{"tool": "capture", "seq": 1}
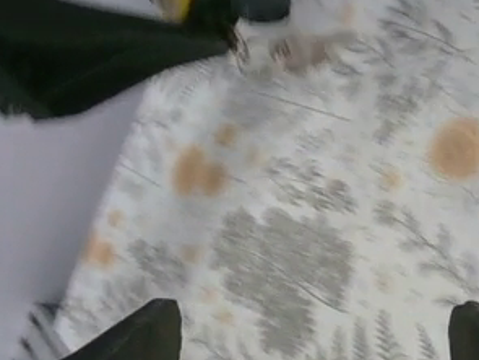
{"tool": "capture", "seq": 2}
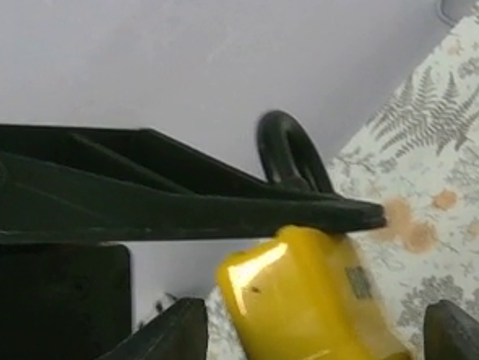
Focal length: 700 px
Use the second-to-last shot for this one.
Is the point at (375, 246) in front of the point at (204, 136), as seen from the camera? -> yes
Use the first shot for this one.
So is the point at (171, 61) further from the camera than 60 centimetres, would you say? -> no
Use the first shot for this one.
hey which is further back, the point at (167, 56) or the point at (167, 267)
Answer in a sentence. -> The point at (167, 267) is farther.
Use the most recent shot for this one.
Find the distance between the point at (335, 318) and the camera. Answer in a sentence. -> I'd say 13 centimetres.
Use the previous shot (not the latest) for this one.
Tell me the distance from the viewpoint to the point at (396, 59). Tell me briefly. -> Around 48 centimetres.
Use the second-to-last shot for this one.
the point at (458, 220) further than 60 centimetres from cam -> no
